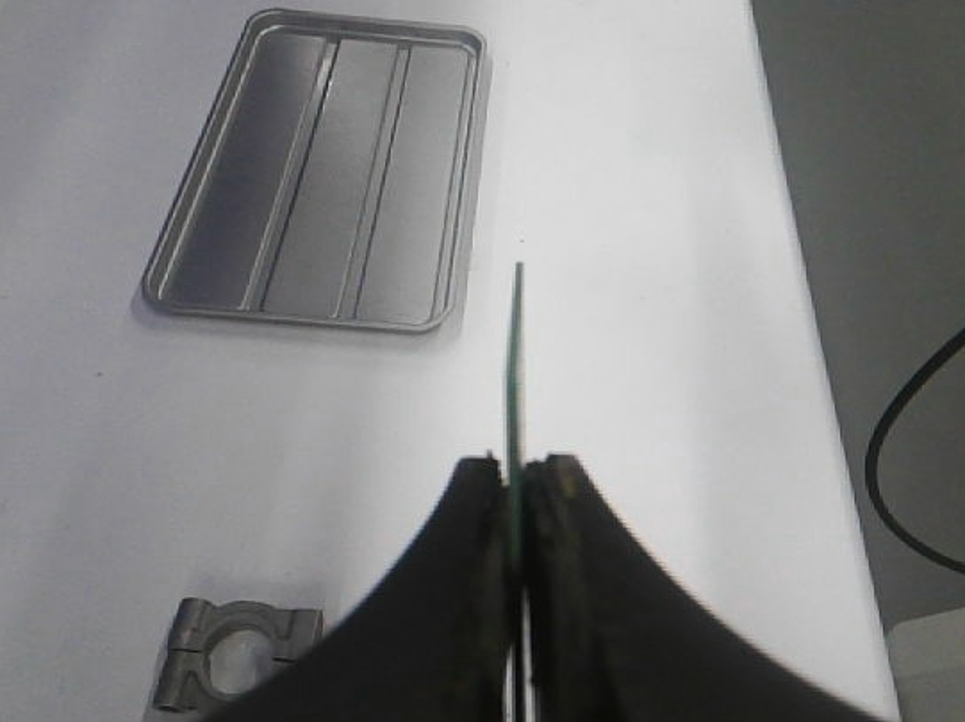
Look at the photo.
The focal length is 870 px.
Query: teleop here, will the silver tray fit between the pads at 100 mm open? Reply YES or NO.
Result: NO
